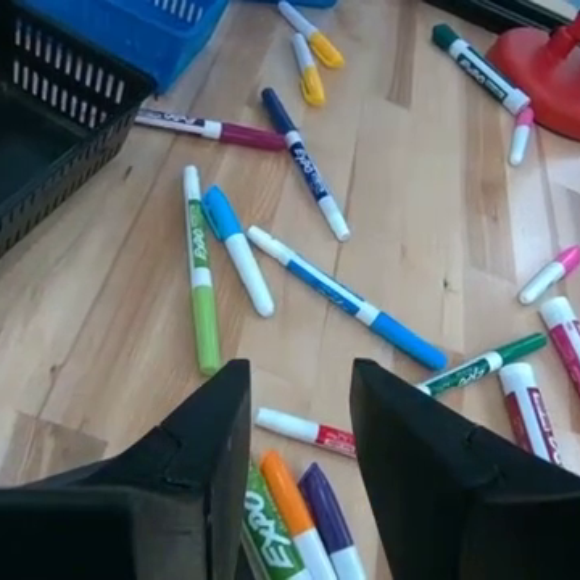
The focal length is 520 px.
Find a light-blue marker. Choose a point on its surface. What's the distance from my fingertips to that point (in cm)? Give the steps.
Where the fingertips would meet: pixel (304, 386), depth ≈ 11.0 cm
Light-blue marker: pixel (384, 324), depth ≈ 29.7 cm
Ahead = object depth − fingertip depth = 29.7 − 11.0 = 18.7 cm
Right of the fingertips ≈ 6.3 cm
Down from the fingertips ≈ -0.2 cm
Total distance = √(ahead² + right² + down²) = √(18.7² + 6.3² + (-0.2)²) = 19.7 cm
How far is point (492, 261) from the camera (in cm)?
36.7
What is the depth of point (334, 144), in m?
0.388
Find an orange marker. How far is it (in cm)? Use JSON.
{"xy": [279, 480], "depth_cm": 23.0}
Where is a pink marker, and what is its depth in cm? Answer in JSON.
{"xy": [566, 263], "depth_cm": 37.6}
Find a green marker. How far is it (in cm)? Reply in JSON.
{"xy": [487, 363], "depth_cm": 30.4}
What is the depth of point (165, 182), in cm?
31.9
